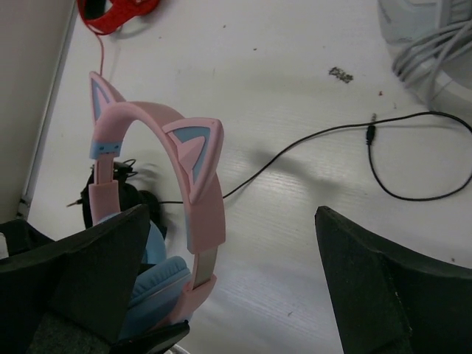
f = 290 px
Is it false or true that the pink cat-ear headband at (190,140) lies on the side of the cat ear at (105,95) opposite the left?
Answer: true
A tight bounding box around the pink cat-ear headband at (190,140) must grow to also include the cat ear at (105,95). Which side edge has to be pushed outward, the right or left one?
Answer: left
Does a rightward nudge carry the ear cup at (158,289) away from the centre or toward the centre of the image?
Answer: toward the centre
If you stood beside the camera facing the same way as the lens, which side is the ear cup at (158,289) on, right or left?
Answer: left
